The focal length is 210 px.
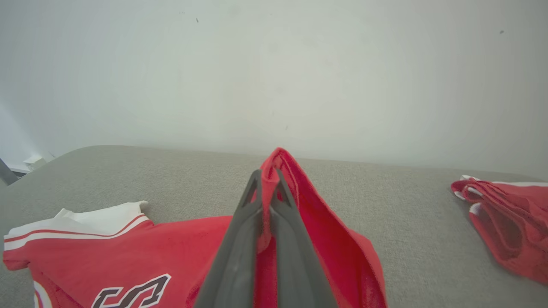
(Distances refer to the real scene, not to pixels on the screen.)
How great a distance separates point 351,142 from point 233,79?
0.310 metres

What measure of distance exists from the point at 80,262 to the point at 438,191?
433 mm

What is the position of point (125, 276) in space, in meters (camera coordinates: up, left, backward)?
(-0.111, 0.132, -0.183)

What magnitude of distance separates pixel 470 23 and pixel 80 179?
73.3 centimetres

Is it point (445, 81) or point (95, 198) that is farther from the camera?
point (445, 81)

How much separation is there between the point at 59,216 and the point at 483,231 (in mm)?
516

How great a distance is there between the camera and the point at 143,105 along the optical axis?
1.907 ft

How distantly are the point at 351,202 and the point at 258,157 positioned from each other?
0.198 m

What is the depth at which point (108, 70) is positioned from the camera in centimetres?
55.2

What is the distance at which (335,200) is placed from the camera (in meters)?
0.283

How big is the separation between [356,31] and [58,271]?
0.523 metres

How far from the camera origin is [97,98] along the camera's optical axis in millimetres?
612

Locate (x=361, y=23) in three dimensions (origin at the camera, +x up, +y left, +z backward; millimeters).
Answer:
(233, -160, -375)

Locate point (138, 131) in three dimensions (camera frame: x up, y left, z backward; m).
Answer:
(0.063, 0.411, -0.637)

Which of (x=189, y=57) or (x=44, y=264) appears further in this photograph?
(x=189, y=57)

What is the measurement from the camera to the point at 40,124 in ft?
2.477

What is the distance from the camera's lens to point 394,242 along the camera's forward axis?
226mm

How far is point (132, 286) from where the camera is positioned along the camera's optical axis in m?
0.175

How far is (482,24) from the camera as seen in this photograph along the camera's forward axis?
33.4 cm

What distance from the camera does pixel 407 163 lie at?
0.487 meters

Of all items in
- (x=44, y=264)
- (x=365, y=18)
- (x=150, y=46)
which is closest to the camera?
(x=44, y=264)

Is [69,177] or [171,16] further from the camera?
[171,16]

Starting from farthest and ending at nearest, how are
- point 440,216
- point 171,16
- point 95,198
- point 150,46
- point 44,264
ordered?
point 150,46, point 171,16, point 95,198, point 440,216, point 44,264
